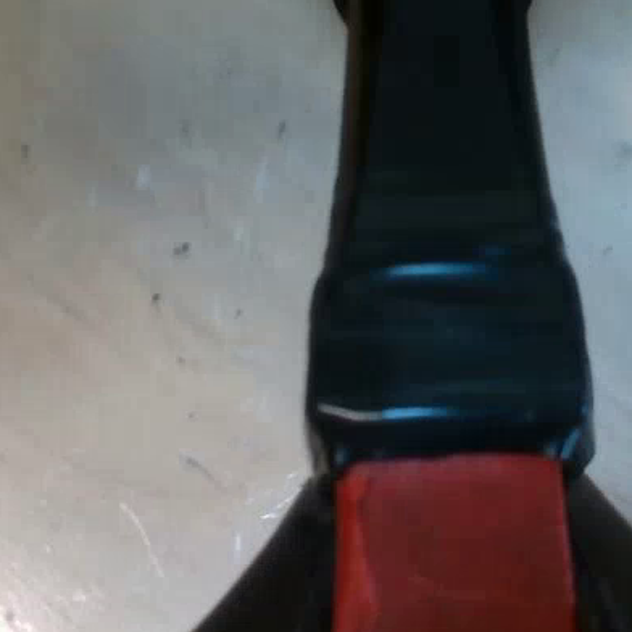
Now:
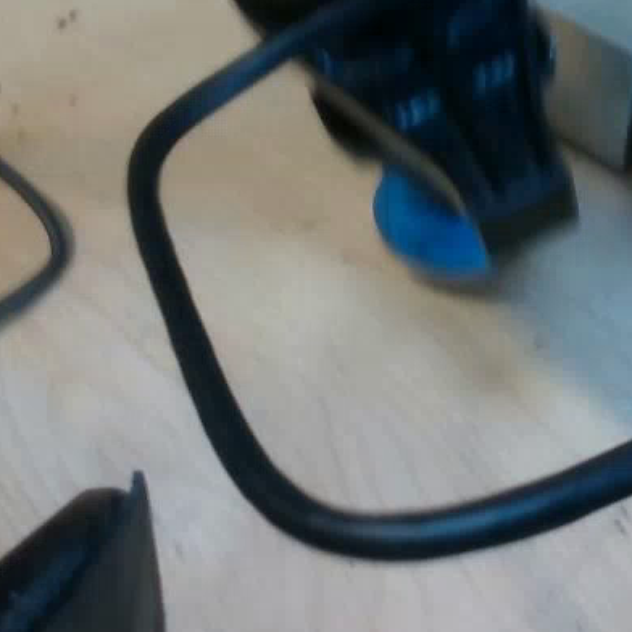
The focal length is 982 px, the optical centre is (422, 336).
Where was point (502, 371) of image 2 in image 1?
out of view
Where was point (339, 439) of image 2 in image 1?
out of view
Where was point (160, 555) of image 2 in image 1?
out of view
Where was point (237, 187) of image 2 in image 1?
out of view
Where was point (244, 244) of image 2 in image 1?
out of view
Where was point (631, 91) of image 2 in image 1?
out of view
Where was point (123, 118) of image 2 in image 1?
out of view
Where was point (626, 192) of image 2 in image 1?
out of view
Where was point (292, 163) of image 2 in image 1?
out of view
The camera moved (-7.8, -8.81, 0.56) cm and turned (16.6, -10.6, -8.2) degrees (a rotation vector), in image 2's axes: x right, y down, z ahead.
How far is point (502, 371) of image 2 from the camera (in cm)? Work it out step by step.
Match in image 1: out of view, so can't triangulate
Estimated depth ≈ 30.0 cm
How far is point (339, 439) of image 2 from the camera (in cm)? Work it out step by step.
Match in image 1: out of view, so can't triangulate
Estimated depth ≈ 29.1 cm
